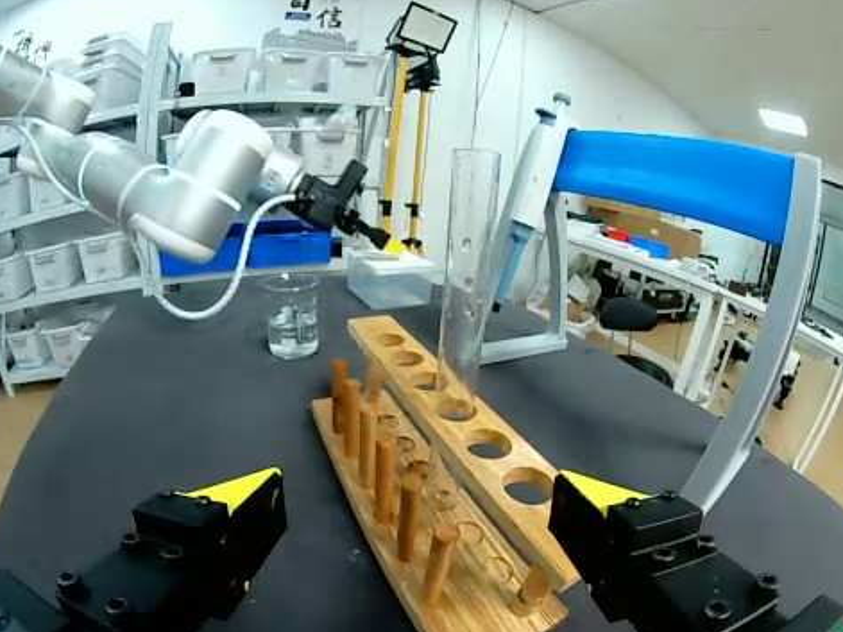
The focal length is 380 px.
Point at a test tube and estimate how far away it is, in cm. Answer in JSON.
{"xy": [475, 183], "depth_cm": 14.4}
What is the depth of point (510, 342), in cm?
45.5
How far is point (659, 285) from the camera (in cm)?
285.6
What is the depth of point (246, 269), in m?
1.598
